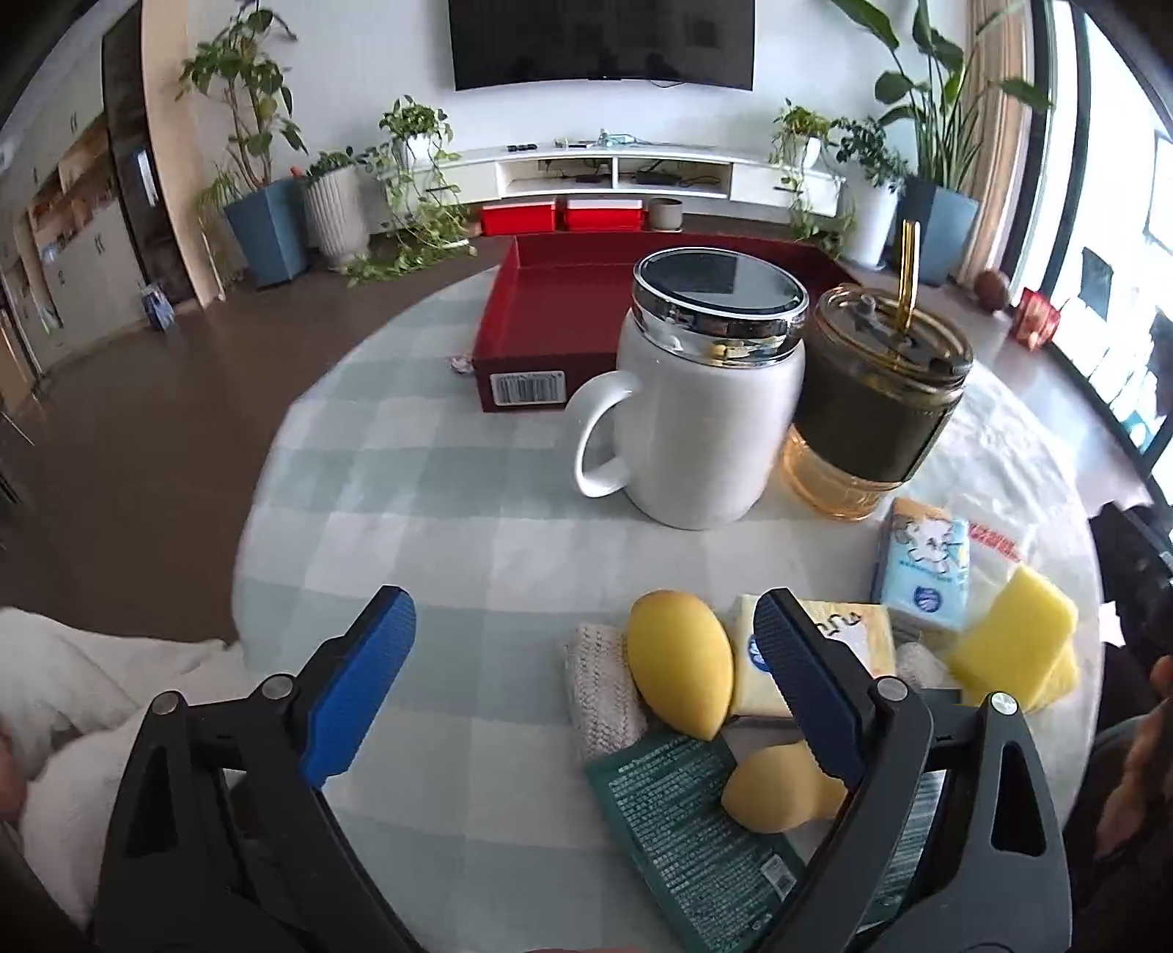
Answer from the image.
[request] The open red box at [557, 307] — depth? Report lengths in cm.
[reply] 35.2 centimeters
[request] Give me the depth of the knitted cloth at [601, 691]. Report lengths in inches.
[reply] 5.8 inches
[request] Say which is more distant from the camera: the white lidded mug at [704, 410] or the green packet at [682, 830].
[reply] the white lidded mug
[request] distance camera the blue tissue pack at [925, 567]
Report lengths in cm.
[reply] 16.1 centimeters
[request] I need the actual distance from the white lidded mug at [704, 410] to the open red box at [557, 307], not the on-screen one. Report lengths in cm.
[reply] 22.8 centimeters
